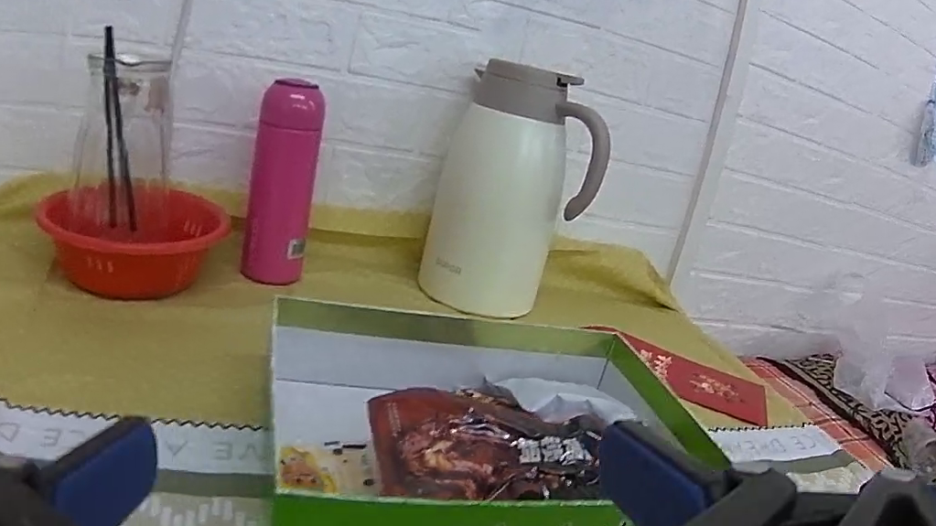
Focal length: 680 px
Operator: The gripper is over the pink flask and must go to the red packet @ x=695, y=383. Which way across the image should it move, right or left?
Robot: right
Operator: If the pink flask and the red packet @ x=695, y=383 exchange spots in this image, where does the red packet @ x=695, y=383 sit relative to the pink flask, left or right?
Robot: left
